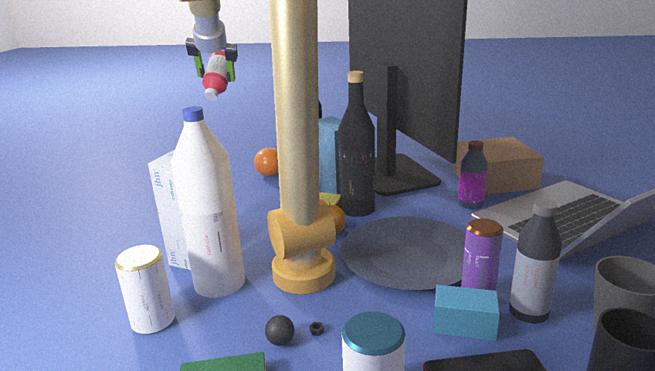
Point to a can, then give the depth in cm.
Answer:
[482,254], 73.3 cm

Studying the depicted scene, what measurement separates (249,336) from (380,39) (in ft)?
2.506

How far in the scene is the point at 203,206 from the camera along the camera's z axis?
0.757 meters

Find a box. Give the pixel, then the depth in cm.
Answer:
[507, 165], 111.0 cm

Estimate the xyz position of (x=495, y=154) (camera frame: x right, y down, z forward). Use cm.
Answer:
(38.6, -7.0, 113.9)

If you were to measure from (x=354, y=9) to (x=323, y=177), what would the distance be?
1.538ft

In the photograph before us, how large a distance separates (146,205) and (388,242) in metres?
0.578

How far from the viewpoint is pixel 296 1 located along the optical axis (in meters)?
0.623

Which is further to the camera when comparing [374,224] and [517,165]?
[517,165]

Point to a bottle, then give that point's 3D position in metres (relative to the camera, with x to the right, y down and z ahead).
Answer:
(536, 265), at (0.294, 0.113, 0.698)

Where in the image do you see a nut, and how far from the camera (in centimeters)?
(315,331), 72.9 centimeters

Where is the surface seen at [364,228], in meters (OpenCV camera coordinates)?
(0.075, 0.085, 0.988)

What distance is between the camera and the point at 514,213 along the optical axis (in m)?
1.023

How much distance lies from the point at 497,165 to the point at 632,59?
178.4 centimetres

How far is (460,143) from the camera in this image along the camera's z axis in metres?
1.218

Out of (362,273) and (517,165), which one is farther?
(517,165)

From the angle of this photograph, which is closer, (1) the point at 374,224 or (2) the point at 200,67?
(1) the point at 374,224

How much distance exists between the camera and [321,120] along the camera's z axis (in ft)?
3.730

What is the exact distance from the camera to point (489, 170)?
110.9cm

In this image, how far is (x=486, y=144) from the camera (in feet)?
3.955

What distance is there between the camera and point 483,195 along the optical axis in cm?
107.0
